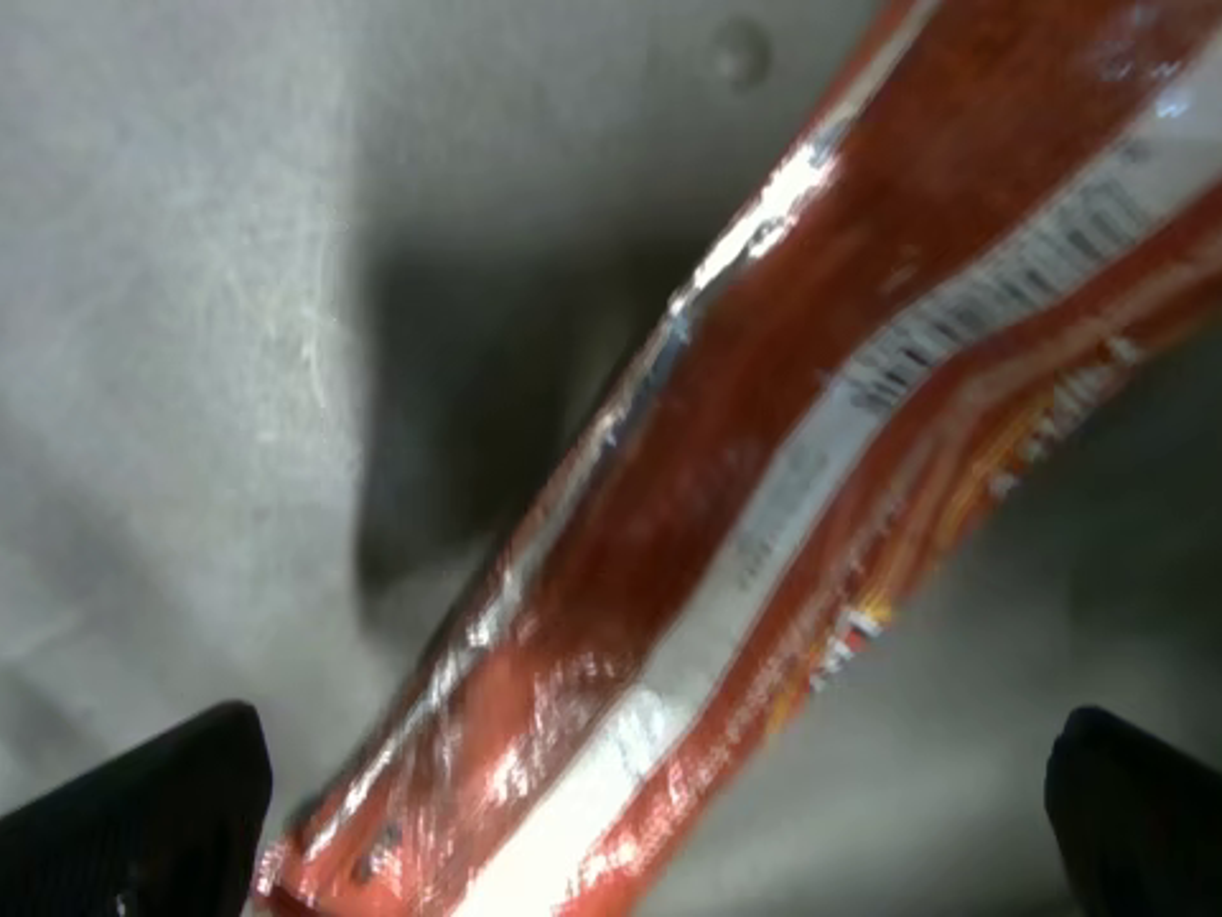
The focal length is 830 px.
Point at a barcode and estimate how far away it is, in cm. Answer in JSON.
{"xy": [1090, 225], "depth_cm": 9.0}
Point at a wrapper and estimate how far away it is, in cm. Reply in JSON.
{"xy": [1062, 161], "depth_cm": 8.8}
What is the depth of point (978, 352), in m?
0.097
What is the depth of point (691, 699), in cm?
11.4
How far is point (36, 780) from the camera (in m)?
0.131
